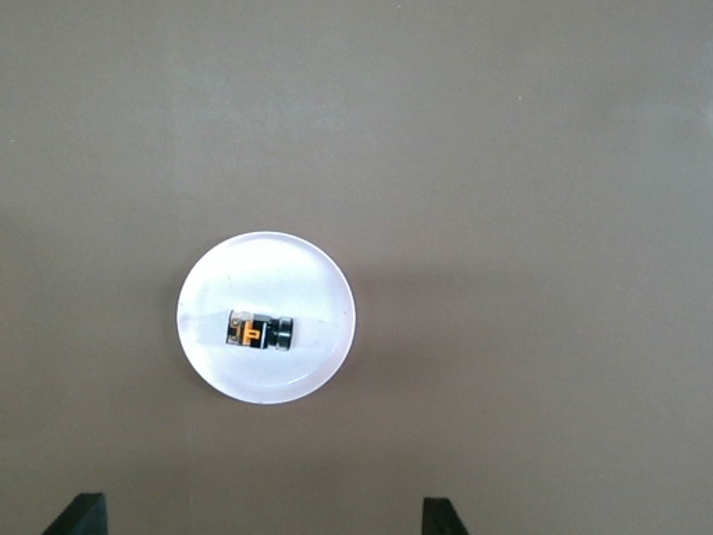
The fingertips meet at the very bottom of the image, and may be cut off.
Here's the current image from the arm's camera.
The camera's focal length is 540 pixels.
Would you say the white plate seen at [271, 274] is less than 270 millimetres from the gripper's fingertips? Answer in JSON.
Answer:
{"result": false}
